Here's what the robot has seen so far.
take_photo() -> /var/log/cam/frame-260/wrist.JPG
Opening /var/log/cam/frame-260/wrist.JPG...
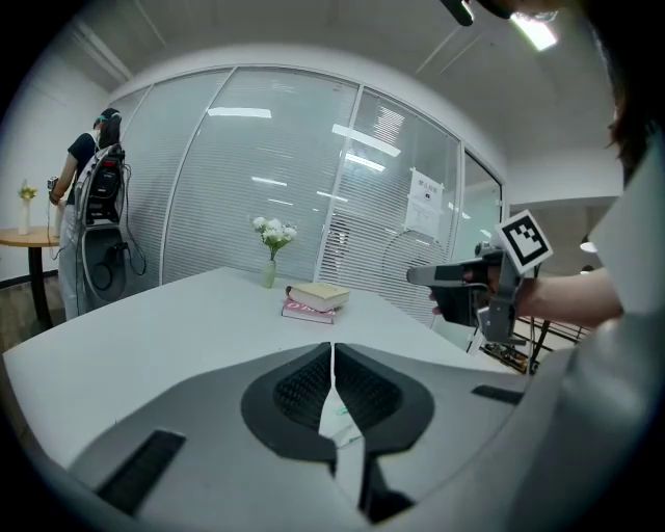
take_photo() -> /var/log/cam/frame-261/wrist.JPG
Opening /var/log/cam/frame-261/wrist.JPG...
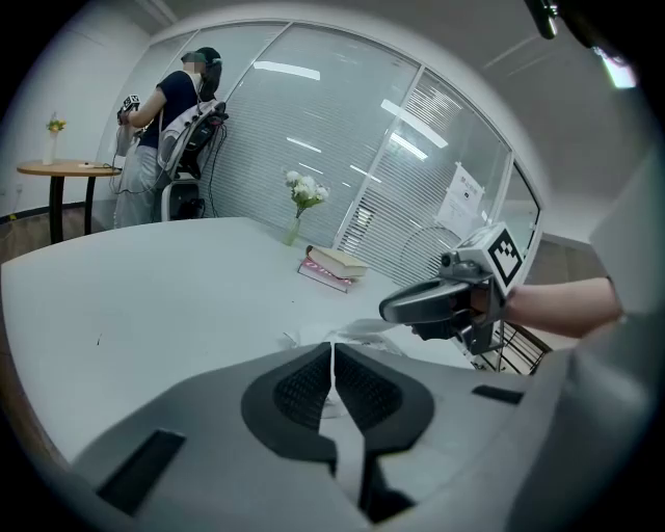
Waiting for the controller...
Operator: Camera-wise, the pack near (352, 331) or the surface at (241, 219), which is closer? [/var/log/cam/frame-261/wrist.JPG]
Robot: pack near (352, 331)
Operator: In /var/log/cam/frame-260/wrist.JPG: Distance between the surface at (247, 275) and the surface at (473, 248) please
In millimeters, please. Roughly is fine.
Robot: 2152
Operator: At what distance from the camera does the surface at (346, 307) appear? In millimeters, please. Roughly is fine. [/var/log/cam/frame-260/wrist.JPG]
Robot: 661
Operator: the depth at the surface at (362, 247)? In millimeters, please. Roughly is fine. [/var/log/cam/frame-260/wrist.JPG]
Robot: 1021
